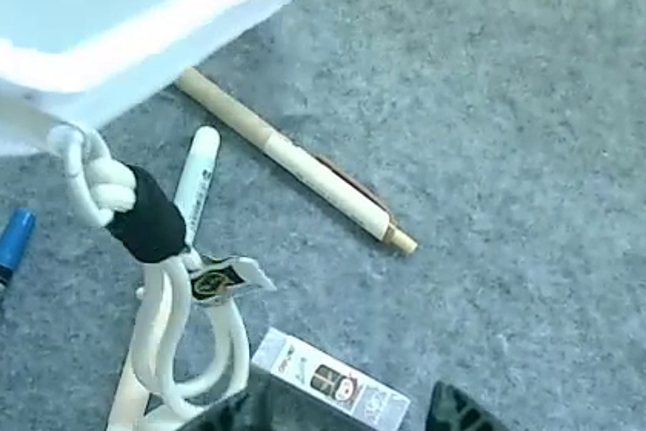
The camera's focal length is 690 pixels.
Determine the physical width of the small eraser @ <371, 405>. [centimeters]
1.7 cm
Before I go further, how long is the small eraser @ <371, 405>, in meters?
0.059 m
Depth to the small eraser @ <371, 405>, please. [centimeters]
25.4 cm
